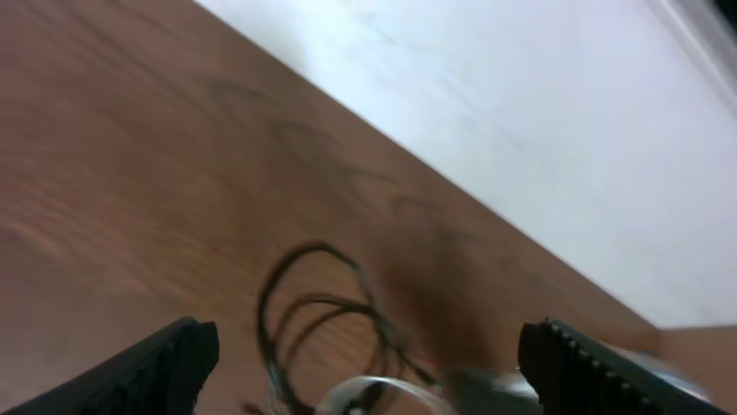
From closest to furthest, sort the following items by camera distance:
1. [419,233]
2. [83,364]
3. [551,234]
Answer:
[83,364], [419,233], [551,234]

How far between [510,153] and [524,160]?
0.025 metres

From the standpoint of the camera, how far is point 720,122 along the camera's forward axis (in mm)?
435

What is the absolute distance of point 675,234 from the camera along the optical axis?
616 mm

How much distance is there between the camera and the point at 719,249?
61.7 cm

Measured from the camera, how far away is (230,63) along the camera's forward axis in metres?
0.493

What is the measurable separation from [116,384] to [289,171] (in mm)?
439

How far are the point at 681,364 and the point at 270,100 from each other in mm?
1029

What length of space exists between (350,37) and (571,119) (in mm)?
307

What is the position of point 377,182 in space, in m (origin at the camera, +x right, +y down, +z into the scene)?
(0.009, -0.038, 0.567)

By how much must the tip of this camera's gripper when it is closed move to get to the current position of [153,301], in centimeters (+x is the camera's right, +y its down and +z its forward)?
(-21.3, 5.8, 27.0)

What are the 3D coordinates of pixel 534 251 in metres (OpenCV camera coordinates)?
(0.322, 0.086, 0.732)

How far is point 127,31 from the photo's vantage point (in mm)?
432

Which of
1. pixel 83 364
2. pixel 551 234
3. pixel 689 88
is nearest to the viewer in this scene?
pixel 83 364

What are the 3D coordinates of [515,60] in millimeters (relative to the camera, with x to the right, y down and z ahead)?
(171, -175, 441)

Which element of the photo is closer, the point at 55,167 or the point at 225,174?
the point at 55,167

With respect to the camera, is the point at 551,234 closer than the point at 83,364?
No

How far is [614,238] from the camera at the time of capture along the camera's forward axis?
26.25 inches

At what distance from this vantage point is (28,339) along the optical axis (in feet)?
1.015

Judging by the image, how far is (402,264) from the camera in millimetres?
545

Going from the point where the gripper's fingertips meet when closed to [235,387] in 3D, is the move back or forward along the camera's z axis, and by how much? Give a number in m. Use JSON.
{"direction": "forward", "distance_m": 0.285}

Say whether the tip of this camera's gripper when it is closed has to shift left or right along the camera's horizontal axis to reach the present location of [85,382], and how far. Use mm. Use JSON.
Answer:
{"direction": "left", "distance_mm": 47}

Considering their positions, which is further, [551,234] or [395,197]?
[551,234]

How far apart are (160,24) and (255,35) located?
11.5 centimetres

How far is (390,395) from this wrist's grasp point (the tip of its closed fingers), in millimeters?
428

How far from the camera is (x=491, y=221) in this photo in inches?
26.96

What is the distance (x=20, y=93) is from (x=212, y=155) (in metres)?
0.179
